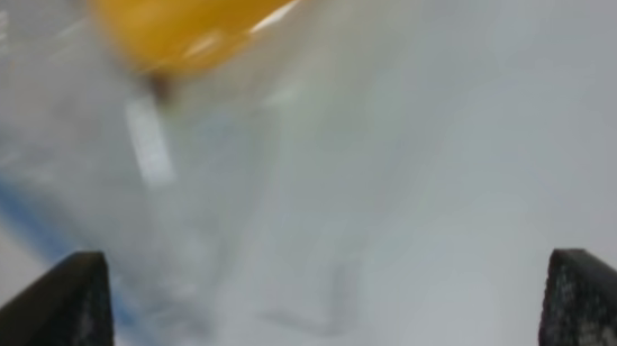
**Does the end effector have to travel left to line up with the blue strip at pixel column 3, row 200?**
yes

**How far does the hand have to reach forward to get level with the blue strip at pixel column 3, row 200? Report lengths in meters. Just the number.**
0.231

